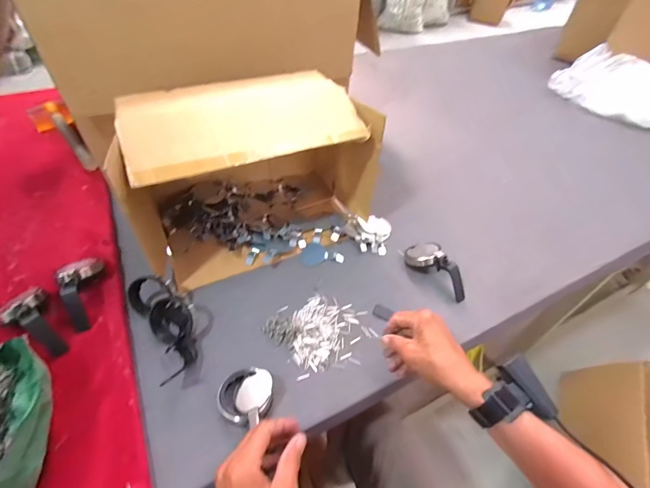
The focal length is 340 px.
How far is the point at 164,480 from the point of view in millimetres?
418

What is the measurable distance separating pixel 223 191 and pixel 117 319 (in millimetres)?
301

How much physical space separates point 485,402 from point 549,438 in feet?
0.212

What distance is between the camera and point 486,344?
134.2 cm

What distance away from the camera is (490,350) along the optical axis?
1.332 m

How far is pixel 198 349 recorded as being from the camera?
509mm

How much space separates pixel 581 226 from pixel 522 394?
45.65 inches

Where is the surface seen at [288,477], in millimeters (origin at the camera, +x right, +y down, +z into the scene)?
(-34, 223, 321)

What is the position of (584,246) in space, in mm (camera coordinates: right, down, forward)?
(970, 8, 1259)

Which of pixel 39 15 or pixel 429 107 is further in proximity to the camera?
pixel 429 107

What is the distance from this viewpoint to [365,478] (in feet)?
2.011

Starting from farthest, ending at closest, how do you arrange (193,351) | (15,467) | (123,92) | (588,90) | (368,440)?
(588,90), (368,440), (123,92), (193,351), (15,467)

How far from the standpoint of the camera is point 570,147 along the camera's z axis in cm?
122.2

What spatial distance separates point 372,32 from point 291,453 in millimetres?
914

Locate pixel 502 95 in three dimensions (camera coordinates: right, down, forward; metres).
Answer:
(0.677, -0.567, 1.286)

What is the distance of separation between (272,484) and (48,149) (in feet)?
2.996

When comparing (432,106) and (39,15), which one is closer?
(39,15)

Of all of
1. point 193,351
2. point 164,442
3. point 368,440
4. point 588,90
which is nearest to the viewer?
point 164,442

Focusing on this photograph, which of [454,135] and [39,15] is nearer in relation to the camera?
[39,15]

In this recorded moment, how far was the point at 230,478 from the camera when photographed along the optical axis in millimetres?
301

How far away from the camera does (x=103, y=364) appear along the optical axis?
47.8cm

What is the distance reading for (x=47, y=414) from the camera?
40.0 centimetres

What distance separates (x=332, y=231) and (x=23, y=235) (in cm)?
59.2
